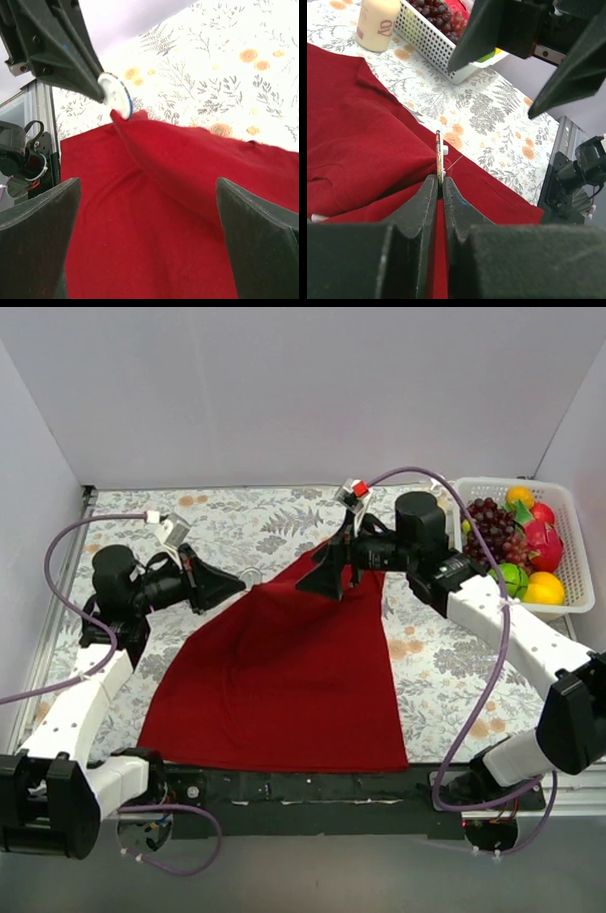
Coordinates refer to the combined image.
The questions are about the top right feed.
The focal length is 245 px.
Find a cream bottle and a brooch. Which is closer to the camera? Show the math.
Cream bottle: pixel (377, 23), depth ≈ 51.0 cm
Brooch: pixel (439, 154), depth ≈ 13.9 cm
Comparison: 13.9 < 51.0
Answer: brooch
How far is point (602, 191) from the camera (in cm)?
68.5
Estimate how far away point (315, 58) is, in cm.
47.6
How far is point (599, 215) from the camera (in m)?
0.621
